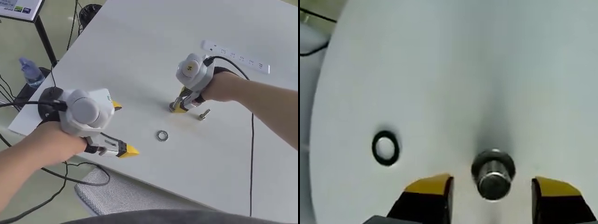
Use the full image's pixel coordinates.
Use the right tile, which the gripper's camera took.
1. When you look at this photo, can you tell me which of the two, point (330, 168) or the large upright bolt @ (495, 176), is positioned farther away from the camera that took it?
Point (330, 168)
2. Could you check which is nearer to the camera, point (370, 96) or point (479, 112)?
Point (479, 112)
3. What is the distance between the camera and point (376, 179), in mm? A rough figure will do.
Approximately 181 millimeters
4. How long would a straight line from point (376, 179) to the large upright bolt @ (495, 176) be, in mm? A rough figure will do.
Approximately 137 millimeters
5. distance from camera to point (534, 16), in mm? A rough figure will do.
Approximately 170 millimeters
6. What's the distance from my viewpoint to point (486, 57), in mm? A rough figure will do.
Approximately 175 millimeters
